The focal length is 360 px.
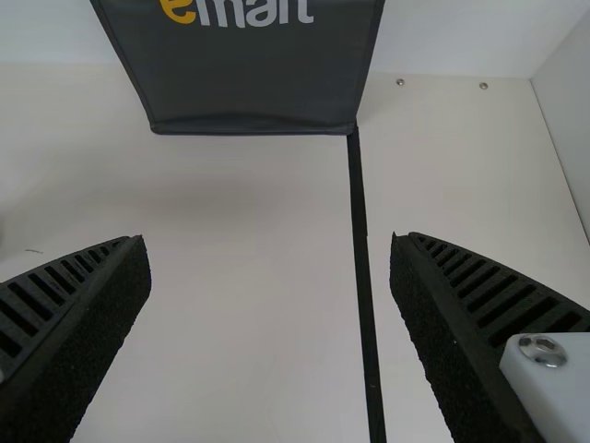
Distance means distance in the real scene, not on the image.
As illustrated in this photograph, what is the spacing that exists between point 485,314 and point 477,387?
1.7cm

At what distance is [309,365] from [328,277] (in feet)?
0.343

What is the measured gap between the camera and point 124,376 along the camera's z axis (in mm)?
390

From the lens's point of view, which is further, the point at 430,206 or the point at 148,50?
the point at 430,206

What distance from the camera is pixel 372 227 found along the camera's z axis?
0.479m

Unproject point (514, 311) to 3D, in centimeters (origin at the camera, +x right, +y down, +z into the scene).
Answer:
(4.6, 1.9, 7.5)

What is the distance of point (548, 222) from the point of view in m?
0.496

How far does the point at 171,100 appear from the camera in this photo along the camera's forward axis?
470 mm

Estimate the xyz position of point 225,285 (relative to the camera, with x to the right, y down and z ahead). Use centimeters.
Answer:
(-8.5, 7.8, 43.6)

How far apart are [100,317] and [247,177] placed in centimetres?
42.5

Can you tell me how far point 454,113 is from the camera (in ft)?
1.864

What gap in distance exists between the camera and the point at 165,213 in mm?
472

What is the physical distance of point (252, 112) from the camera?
19.25 inches

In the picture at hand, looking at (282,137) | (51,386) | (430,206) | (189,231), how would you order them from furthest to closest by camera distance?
(282,137)
(430,206)
(189,231)
(51,386)

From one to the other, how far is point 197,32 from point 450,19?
363 millimetres

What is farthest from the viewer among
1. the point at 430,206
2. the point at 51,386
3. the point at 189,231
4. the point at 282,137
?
the point at 282,137

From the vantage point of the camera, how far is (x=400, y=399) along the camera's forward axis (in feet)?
1.289

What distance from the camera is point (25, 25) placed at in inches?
20.39

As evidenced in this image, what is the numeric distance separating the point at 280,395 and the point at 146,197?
30.0 cm

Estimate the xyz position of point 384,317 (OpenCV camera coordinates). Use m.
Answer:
(0.106, 0.115, 0.430)

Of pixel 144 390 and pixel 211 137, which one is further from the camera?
pixel 211 137

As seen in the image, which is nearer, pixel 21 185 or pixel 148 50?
pixel 148 50

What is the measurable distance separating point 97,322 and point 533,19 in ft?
2.146
